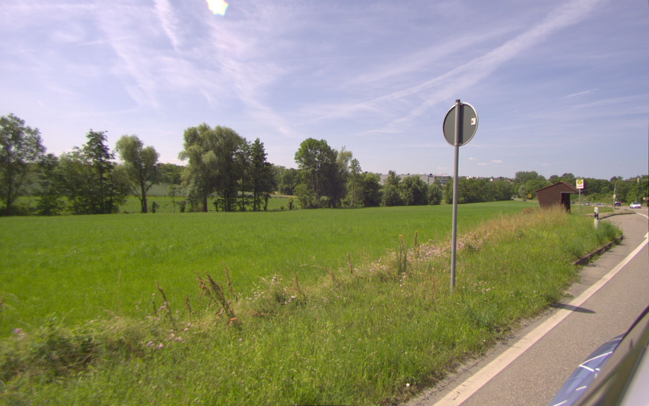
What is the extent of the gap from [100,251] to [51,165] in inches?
2336

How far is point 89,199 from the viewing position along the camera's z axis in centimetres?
5969

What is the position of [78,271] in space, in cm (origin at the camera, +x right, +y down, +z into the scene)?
(-643, 185, 894)

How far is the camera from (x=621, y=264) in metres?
7.90

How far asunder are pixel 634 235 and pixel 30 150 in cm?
7571

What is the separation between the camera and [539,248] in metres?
7.98

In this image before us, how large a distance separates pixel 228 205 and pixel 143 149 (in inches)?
823

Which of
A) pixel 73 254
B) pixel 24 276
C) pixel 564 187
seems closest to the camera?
pixel 24 276

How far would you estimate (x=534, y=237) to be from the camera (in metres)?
10.2

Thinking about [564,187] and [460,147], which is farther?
[564,187]

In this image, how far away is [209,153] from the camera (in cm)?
6978

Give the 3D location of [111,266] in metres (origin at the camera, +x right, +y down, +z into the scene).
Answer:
(-5.84, 1.81, 9.37)

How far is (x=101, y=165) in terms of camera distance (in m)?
61.6

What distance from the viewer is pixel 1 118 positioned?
53792 mm

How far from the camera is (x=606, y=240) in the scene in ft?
34.4

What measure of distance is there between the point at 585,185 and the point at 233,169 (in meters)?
66.1

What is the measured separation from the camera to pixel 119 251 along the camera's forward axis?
12.8 meters

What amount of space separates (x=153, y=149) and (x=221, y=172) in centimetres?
1428

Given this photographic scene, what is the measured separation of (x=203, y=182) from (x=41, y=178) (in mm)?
27912

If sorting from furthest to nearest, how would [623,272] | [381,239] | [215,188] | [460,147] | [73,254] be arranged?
[215,188]
[381,239]
[73,254]
[623,272]
[460,147]

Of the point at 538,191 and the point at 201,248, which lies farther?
the point at 538,191

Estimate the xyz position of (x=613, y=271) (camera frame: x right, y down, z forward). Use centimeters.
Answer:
(613, 145, 700)

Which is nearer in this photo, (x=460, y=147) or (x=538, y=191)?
(x=460, y=147)
